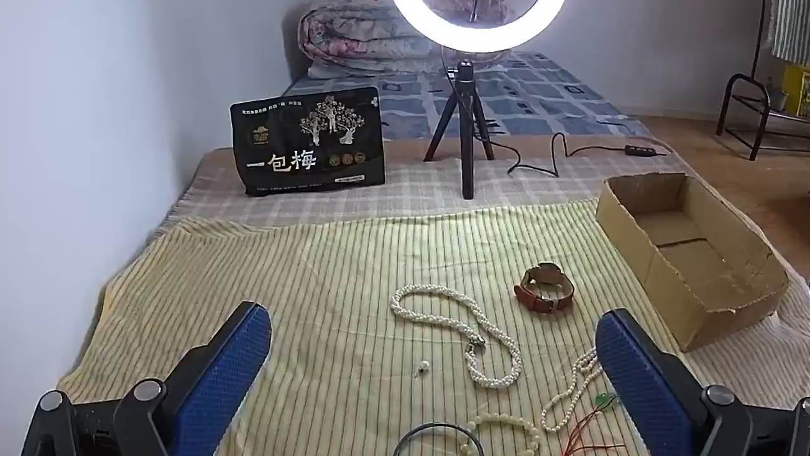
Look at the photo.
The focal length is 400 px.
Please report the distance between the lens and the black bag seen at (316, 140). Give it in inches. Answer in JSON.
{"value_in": 22.9}
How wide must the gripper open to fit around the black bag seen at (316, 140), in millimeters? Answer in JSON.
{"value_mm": 146}
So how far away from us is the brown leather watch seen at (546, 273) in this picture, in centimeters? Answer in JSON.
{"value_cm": 42.0}
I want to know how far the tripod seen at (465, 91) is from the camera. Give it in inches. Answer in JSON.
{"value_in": 23.0}
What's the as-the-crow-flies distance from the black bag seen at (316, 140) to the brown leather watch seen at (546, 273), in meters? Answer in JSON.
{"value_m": 0.384}
